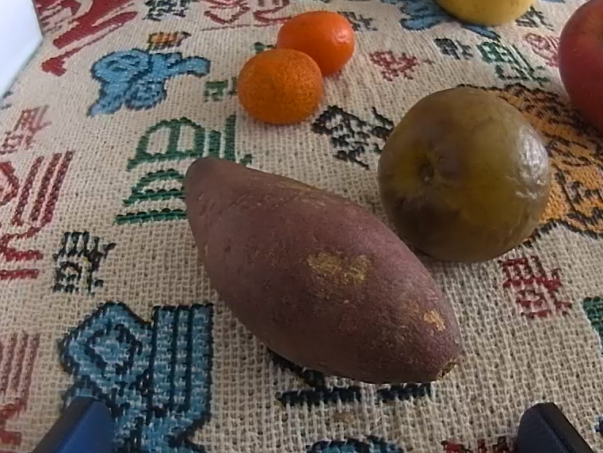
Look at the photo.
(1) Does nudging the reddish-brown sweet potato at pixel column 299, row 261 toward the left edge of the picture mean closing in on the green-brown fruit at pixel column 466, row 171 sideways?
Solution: no
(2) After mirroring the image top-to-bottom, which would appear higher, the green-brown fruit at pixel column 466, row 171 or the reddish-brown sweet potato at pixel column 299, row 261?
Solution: the reddish-brown sweet potato
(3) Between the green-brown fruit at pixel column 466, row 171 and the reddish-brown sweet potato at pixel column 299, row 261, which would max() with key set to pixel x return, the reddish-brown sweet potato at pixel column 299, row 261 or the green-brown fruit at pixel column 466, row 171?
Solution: the green-brown fruit
